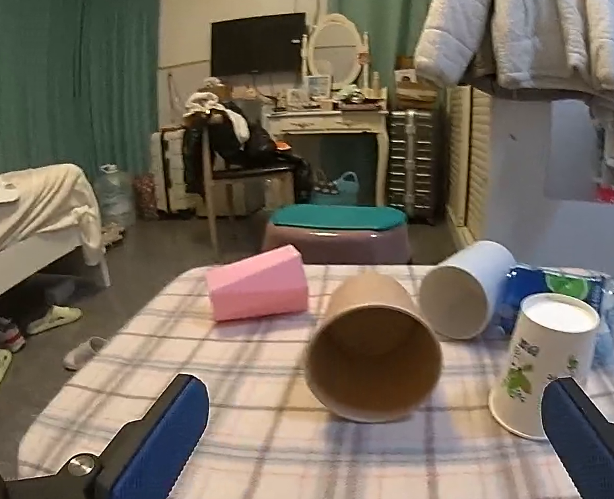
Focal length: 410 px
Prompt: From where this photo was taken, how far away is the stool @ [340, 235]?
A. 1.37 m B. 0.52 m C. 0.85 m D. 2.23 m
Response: C

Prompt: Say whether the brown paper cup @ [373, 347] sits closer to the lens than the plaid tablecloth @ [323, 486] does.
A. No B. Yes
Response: A

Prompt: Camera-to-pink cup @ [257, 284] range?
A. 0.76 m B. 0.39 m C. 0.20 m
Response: B

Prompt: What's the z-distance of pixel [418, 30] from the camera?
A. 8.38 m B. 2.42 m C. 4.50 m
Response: B

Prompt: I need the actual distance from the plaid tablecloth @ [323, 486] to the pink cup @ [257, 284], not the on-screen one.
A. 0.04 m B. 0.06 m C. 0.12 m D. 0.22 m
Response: D

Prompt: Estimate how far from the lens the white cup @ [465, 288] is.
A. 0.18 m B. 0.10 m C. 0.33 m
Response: C

